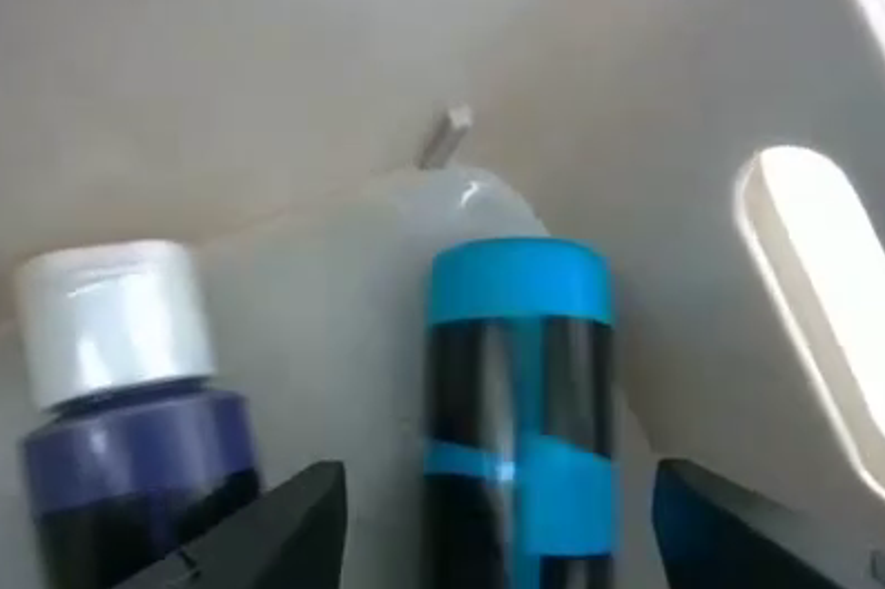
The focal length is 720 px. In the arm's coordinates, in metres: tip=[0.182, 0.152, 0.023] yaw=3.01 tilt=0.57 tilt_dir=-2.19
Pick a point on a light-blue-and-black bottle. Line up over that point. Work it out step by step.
Light-blue-and-black bottle: pixel (522, 478)
Where the gripper would land: (505, 488)
Gap right in the picture: about -0.001 m
Gap up in the picture: about 0.002 m
Picture right, in the arm's axes = (cos(yaw), sin(yaw)) = (cos(3.01), sin(3.01)) = (-0.991, 0.131)
Picture up, in the arm's axes = (-sin(yaw), cos(yaw)) = (-0.131, -0.991)
Move = gap right * picture right + gap up * picture up = -0.001 * (-0.991, 0.131) + 0.002 * (-0.131, -0.991) = (0.001, -0.002) m
Target = tip + move = (0.182, 0.152) + (0.001, -0.002) = (0.183, 0.150) m
Distance to move = sqrt(0.001^2 + (-0.002)^2) = 0.002 m
Lined up before moving (within 0.02 m)? 0.002 < 0.02, so yes
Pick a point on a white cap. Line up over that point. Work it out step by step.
White cap: pixel (117, 324)
Where the gripper would land: (505, 488)
Gap right in the picture: about -0.057 m
Gap up in the picture: about 0.024 m
Picture right, in the arm's axes = (cos(yaw), sin(yaw)) = (cos(3.01), sin(3.01)) = (-0.991, 0.131)
Picture up, in the arm's axes = (-sin(yaw), cos(yaw)) = (-0.131, -0.991)
Move = gap right * picture right + gap up * picture up = -0.057 * (-0.991, 0.131) + 0.024 * (-0.131, -0.991) = (0.053, -0.031) m
Target = tip + move = (0.182, 0.152) + (0.053, -0.031) = (0.235, 0.121) m
Distance to move = sqrt(0.053^2 + (-0.031)^2) = 0.061 m
Lined up before moving (within 0.02 m)? 0.061 >= 0.02, so no
